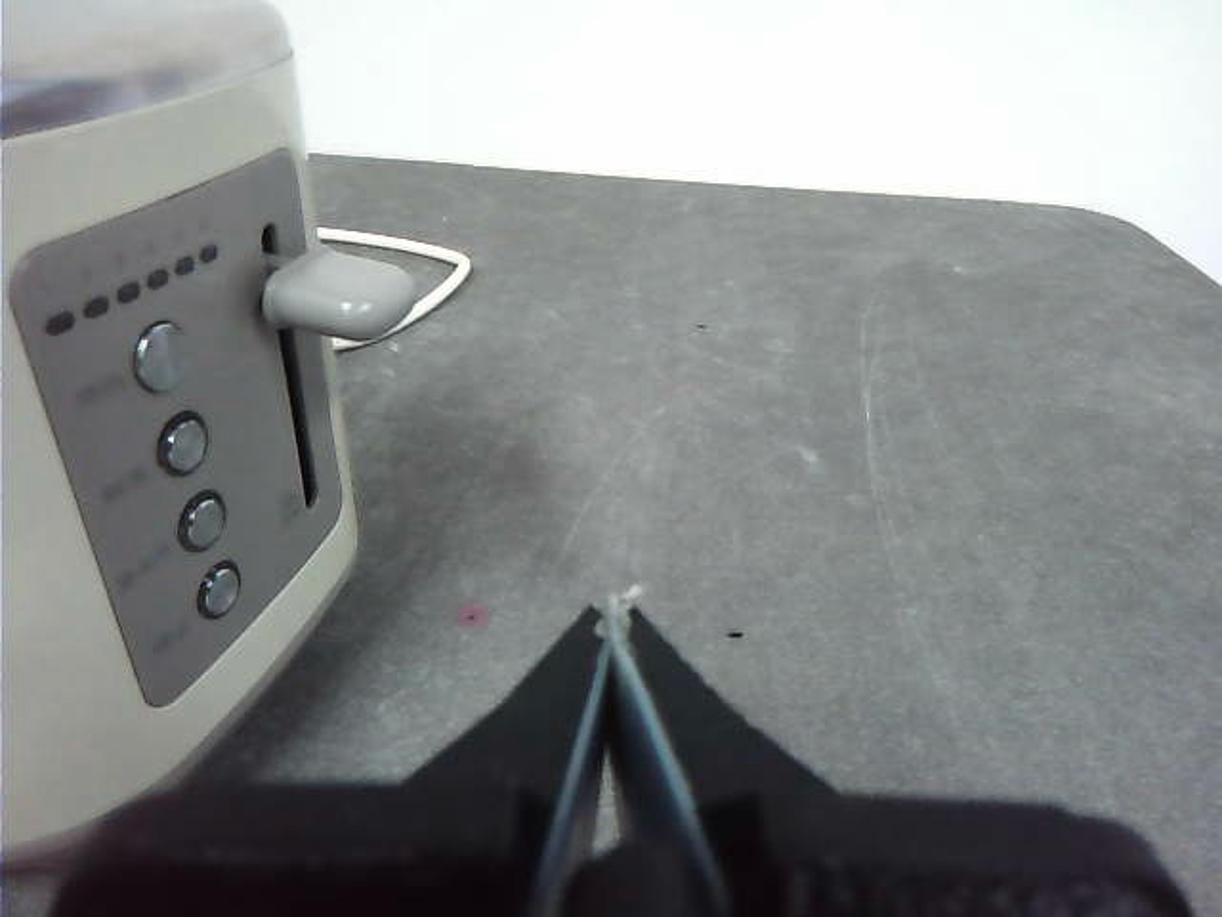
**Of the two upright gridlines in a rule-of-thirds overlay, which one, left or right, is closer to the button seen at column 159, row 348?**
Left.

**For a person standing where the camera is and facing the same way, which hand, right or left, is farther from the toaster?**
Right.

